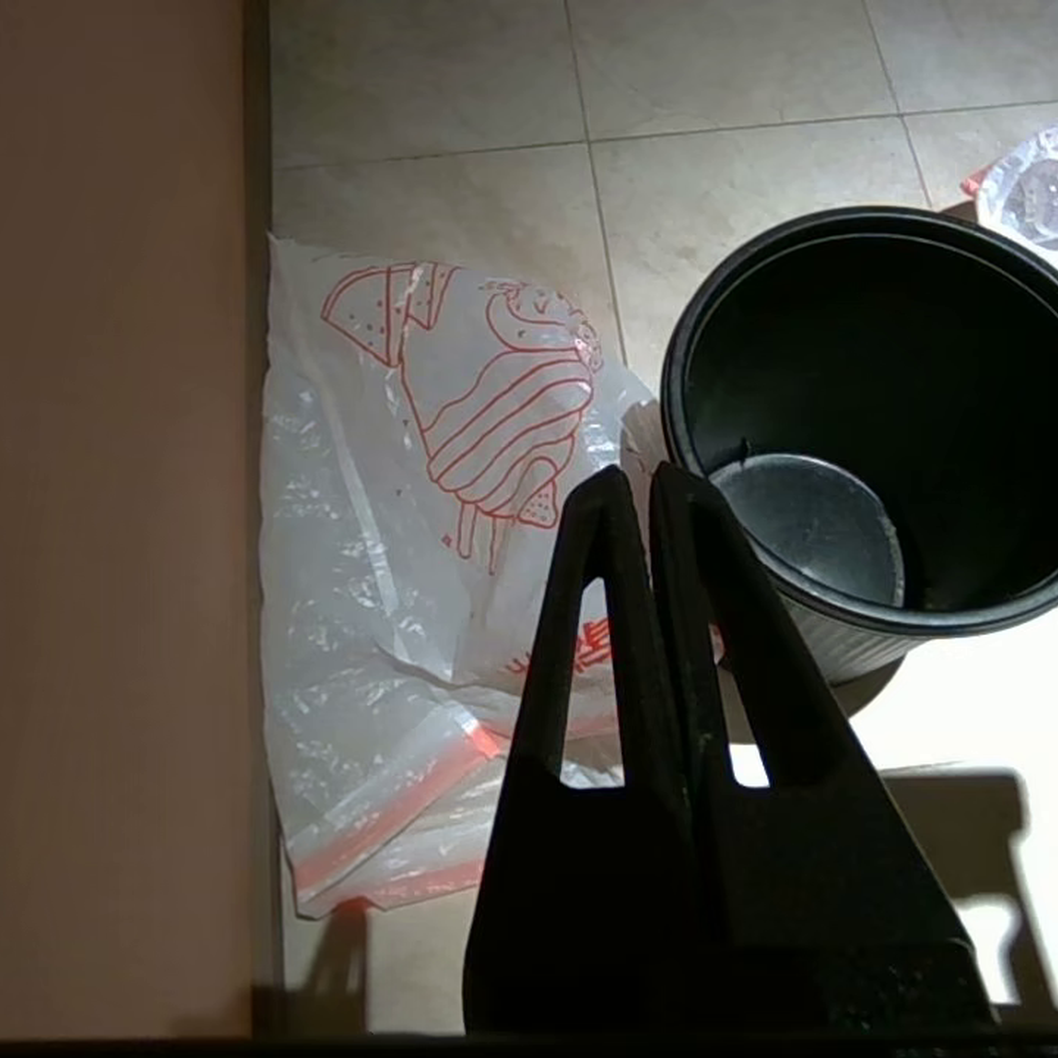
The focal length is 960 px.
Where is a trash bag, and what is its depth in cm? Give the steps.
Pixel: (447, 398)
Endpoints: (442, 889), (470, 268)
Size in the image = √((470 - 442)² + (889 - 268)²) = 622 px
True size ≈ 41.5 cm
Distance from the camera = focal length × true size / size in the image = 960 × 41.5 / 622 = 64.1 cm
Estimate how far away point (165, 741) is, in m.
0.44
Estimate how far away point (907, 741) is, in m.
0.72
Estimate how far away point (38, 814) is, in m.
0.31
